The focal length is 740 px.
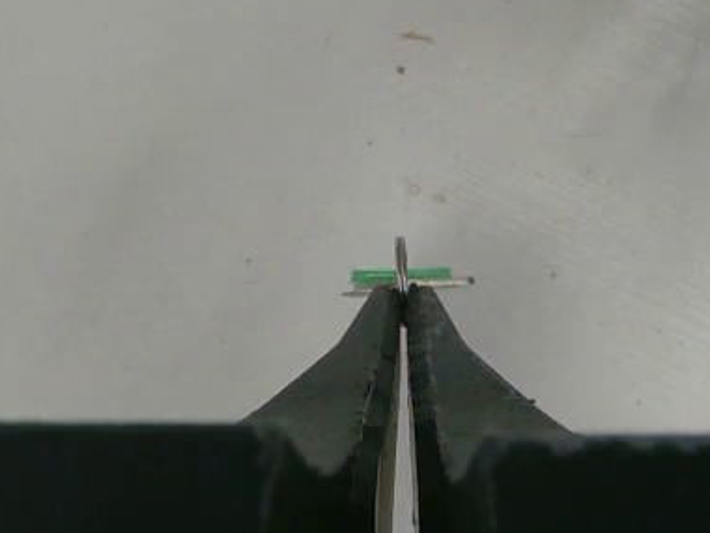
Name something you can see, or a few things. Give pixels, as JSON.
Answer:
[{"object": "green key", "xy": [404, 277]}]

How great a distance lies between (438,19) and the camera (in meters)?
0.319

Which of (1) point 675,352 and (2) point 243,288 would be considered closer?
(1) point 675,352

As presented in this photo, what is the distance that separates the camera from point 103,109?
1.156 feet

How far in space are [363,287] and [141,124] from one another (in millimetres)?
132

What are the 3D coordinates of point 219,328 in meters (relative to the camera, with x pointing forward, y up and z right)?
(0.343, -0.028, -0.061)

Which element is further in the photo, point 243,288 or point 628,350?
point 243,288

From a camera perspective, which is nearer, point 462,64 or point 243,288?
point 462,64

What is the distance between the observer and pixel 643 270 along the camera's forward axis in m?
0.303

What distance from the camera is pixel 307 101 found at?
13.06 inches

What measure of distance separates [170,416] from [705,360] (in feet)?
0.778

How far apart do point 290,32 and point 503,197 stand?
0.123 metres

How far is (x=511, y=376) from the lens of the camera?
1.037 ft

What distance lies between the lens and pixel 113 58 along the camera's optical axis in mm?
351

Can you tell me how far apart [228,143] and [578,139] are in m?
0.158

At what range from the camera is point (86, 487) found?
34 millimetres

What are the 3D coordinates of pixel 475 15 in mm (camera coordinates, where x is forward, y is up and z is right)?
(315, 111, 54)

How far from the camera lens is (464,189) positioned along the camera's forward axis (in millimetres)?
318
